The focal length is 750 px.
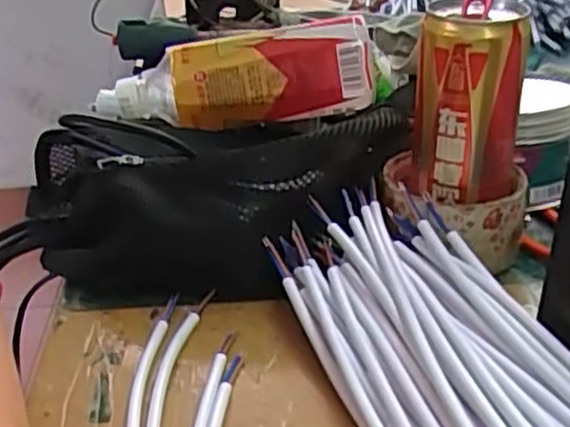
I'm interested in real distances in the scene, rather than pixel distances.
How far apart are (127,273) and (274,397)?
12.7 centimetres

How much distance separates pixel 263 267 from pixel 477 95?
0.15m

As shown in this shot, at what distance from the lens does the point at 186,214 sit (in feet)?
1.36

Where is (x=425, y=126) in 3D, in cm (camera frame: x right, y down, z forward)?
(8.1, -5.0, 43.5)

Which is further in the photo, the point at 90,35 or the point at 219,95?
the point at 90,35

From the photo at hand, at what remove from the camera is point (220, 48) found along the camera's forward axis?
515 mm

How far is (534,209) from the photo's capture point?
1.645 ft

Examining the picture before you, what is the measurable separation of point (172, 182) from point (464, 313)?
181 mm

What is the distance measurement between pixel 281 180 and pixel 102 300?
0.12m

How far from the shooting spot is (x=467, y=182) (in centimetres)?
43.1

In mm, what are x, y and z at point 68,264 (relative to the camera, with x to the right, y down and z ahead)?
(-134, 32, 463)

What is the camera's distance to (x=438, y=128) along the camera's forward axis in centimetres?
42.4

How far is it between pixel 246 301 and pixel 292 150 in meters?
0.09

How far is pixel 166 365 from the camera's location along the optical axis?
1.219ft

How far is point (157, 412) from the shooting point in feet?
1.14

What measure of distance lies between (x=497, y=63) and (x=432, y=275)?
0.383ft

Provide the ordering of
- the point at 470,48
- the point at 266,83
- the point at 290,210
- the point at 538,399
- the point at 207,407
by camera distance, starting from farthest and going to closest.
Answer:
the point at 266,83 → the point at 290,210 → the point at 470,48 → the point at 207,407 → the point at 538,399

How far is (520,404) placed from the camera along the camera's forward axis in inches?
12.17

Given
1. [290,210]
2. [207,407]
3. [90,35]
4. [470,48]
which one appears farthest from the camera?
[90,35]

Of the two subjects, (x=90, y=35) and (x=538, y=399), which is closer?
(x=538, y=399)

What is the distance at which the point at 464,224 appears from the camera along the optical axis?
1.386 feet

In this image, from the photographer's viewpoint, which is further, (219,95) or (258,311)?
(219,95)

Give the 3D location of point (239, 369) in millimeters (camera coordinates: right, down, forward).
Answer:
(-23, 76, 371)
